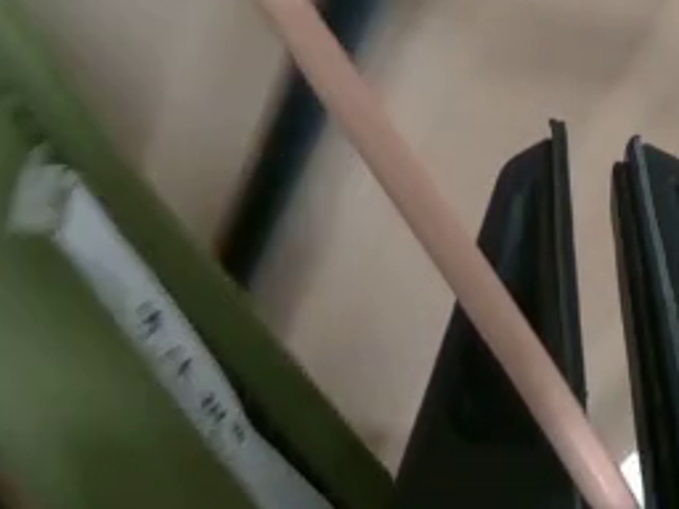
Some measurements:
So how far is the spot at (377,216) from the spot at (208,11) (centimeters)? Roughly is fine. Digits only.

25

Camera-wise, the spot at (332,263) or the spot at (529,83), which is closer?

spot at (529,83)

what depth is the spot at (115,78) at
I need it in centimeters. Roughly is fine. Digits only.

57

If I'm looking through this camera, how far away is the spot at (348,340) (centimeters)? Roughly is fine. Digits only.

87

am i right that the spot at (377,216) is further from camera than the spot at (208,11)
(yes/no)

yes

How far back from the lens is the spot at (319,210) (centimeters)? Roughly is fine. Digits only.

72

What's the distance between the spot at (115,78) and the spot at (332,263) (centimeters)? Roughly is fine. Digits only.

27

